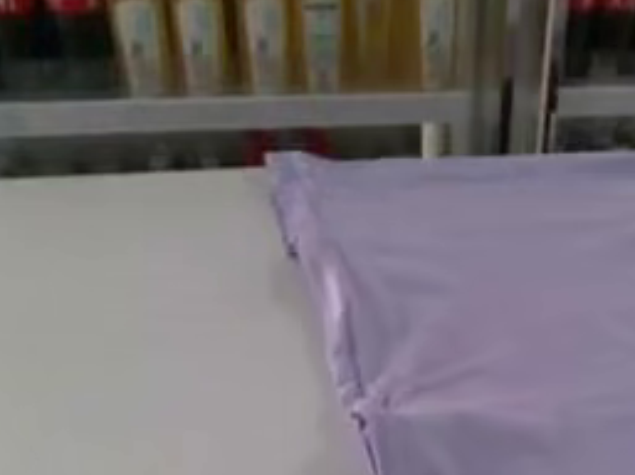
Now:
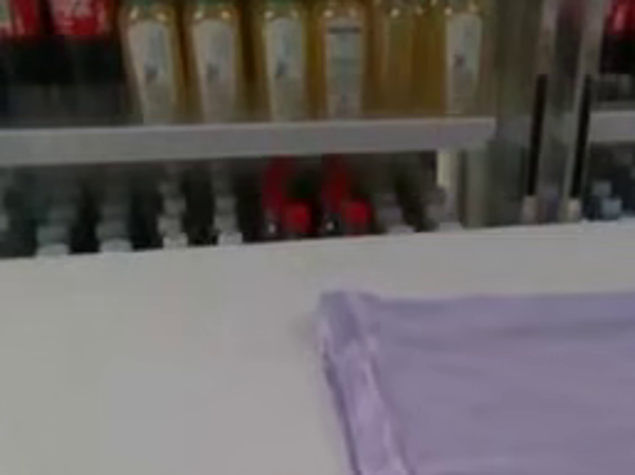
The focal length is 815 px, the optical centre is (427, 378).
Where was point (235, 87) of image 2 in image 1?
[219, 63]
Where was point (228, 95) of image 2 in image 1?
[212, 70]
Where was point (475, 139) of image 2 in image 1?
[453, 114]
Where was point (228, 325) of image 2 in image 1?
[184, 230]
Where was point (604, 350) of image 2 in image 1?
[529, 251]
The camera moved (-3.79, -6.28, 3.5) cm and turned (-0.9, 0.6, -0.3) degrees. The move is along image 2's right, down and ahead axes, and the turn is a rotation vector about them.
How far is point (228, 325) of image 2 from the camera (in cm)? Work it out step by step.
In image 1: (184, 230)
Lens distortion: small
With the camera's turn undone = (184, 230) rotated by (0.9, -0.6, 0.3) degrees = (175, 215)
Disparity in y = 215 - 325 = -110 px
Pixels from centre = 215 - 378 = -163 px
Depth = (focal length * move down - pixels from centre * move ahead) / disparity = (815 * (-6.28) - (-163) * 3.5) / (-110) = (-5118.2 - (-570.5)) / (-110) = -4547.7 / (-110) = 41.3 cm
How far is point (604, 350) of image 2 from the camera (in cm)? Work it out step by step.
In image 1: (529, 251)
Lens distortion: small
With the camera's turn undone = (529, 251) rotated by (0.9, -0.6, 0.3) degrees = (521, 239)
Disparity in y = 239 - 350 = -111 px
Pixels from centre = 239 - 378 = -139 px
Depth = (focal length * move down - pixels from centre * move ahead) / disparity = (815 * (-6.28) - (-139) * 3.5) / (-111) = (-5118.2 - (-486.5)) / (-111) = -4631.7 / (-111) = 41.7 cm
